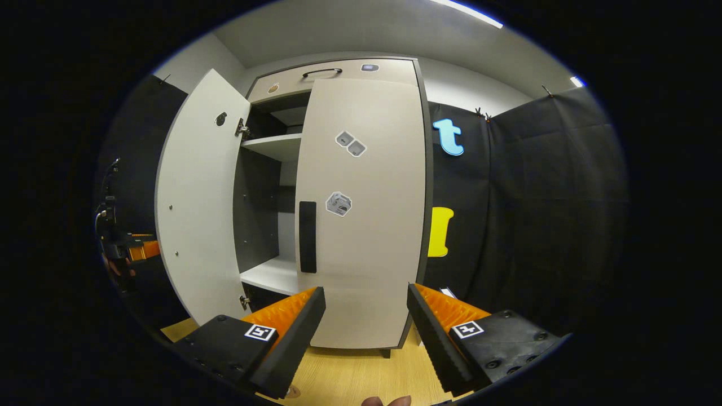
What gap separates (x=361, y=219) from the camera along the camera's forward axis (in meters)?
0.335

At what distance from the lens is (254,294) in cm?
44.6

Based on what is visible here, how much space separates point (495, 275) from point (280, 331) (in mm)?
1143

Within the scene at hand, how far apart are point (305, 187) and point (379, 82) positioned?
330mm

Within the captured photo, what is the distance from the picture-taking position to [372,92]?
0.330 metres

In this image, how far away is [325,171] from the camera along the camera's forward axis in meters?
0.333

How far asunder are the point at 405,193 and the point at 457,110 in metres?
1.118

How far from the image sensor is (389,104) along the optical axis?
0.328 metres

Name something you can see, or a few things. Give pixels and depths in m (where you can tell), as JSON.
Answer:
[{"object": "single pale cabinet", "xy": [361, 214], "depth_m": 0.334}, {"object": "light wood tabletop", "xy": [350, 378]}]

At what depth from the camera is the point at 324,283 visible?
1.120 ft

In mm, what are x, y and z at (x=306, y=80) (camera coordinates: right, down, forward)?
(-152, -394, 362)

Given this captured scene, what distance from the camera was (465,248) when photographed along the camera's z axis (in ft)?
3.086

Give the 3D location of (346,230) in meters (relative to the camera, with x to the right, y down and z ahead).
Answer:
(-0.030, 0.049, 0.336)

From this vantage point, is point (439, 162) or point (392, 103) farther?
point (439, 162)

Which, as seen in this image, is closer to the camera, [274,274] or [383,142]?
[383,142]

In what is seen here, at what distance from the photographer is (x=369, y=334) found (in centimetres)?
35.0

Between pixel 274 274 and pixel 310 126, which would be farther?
pixel 274 274

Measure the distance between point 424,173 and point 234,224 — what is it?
19.46 inches
